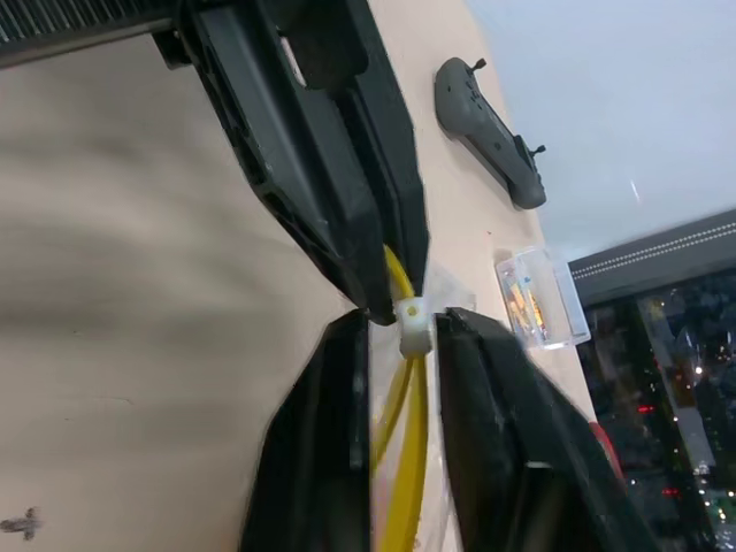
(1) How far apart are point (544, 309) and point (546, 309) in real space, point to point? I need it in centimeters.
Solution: 0.7cm
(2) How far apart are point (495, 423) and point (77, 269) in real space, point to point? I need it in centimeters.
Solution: 13.1cm
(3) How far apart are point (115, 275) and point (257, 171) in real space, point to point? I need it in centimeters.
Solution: 8.9cm
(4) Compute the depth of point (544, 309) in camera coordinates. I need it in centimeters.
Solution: 48.6cm
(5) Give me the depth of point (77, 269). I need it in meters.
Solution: 0.136m
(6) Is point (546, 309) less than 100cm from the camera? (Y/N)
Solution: Y
